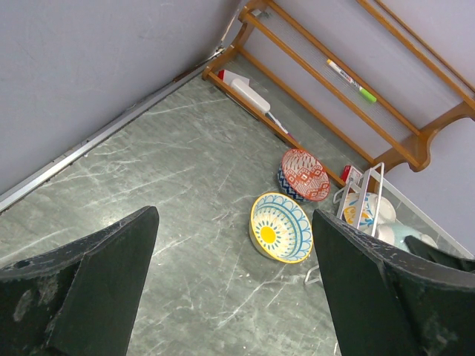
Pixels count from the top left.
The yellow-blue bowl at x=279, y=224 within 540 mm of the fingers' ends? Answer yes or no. yes
